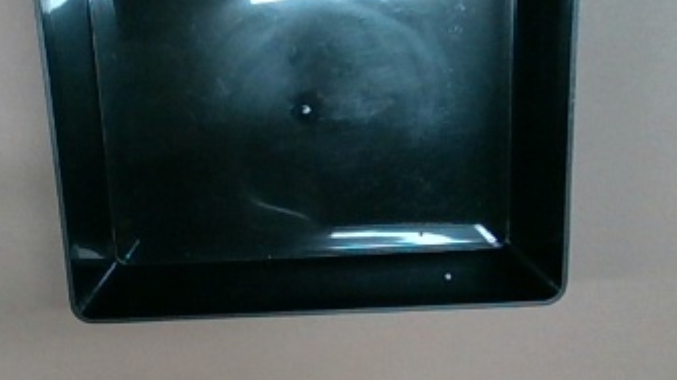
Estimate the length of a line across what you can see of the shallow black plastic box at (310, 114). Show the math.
True size ≈ 32.7 cm
Opposite edges: (53, 127), (570, 102)
Size in the image = √((570 - 53)² + (127 - 102)²) = 518 px
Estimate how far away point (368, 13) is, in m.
0.55
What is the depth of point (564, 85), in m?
0.48
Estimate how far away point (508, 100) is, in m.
0.56
